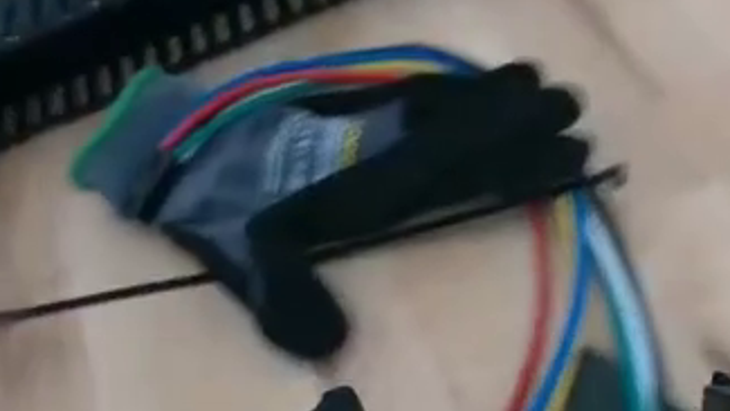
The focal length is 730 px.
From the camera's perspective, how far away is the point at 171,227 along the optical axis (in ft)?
1.094

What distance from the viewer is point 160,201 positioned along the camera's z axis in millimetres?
347

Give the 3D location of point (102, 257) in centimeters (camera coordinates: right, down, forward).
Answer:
(-12.0, 2.5, 35.4)

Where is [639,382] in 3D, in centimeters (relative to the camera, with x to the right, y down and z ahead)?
(9.4, 6.1, 23.6)

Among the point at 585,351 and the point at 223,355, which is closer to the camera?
the point at 585,351

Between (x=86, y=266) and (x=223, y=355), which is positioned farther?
(x=86, y=266)

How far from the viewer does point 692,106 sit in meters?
0.293

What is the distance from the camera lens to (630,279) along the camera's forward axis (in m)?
0.262

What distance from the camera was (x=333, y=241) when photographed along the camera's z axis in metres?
0.305

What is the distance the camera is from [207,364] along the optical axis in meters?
0.303

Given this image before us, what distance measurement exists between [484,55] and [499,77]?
0.141 feet

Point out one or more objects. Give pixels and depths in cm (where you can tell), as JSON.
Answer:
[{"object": "cables", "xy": [562, 360]}, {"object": "long black slotted channel", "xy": [79, 34], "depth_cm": 39.9}, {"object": "thin black ziptie", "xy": [138, 290], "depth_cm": 33.8}, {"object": "black glove", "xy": [349, 180], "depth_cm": 30.2}]

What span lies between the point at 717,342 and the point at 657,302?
26mm

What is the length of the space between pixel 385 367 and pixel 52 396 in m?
0.148

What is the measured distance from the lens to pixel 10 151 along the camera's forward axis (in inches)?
16.45

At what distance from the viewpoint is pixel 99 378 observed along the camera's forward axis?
317 millimetres

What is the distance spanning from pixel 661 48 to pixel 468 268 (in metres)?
0.133

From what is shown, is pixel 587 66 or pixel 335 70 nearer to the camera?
pixel 587 66
